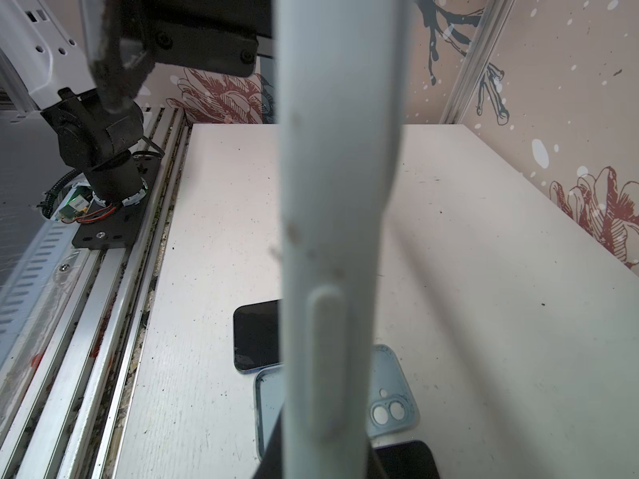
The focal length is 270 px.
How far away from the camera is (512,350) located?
0.32 meters

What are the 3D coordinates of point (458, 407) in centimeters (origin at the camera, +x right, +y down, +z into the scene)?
(14.0, 15.9, 27.5)

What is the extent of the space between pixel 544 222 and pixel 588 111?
0.21m

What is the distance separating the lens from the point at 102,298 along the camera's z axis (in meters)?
0.31

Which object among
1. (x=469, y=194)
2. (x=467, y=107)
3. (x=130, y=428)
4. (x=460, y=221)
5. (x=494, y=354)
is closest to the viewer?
(x=130, y=428)

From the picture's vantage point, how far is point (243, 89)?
2.085ft

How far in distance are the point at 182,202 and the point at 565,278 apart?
1.966 ft

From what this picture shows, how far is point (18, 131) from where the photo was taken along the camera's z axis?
501mm

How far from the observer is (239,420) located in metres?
0.25

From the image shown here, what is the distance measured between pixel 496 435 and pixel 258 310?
0.27m

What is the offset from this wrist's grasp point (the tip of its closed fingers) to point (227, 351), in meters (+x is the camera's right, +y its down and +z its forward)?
(-0.096, 0.063, 0.192)

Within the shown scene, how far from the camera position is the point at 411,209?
477 millimetres

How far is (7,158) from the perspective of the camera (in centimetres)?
44.6

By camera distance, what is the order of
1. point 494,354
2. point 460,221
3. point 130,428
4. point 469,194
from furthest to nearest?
point 469,194
point 460,221
point 494,354
point 130,428

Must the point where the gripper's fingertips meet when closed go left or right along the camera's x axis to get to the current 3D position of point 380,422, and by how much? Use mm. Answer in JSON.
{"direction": "right", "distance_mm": 59}

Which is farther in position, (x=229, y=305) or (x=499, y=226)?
(x=499, y=226)

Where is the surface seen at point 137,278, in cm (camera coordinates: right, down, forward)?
(-22.9, 4.6, 34.0)

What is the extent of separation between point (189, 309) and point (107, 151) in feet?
0.69

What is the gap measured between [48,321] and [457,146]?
2.568 ft

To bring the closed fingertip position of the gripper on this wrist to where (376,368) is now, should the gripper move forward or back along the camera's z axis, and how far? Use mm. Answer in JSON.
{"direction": "forward", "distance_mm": 196}

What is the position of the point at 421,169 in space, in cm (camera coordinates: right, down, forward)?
(21.5, -13.9, 56.7)

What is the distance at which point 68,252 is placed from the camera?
0.34 m

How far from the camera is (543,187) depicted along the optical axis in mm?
568

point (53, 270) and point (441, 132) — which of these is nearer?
point (53, 270)

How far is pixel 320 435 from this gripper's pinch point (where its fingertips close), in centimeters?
4.8

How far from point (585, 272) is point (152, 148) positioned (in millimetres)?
767

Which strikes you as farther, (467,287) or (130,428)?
(467,287)
